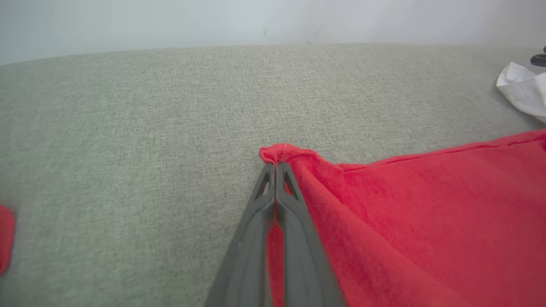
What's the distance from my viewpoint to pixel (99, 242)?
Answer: about 3.6in
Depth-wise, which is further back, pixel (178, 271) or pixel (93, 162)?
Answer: pixel (93, 162)
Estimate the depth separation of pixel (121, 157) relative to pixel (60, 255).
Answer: about 1.2in
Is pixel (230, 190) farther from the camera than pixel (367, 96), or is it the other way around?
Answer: pixel (367, 96)
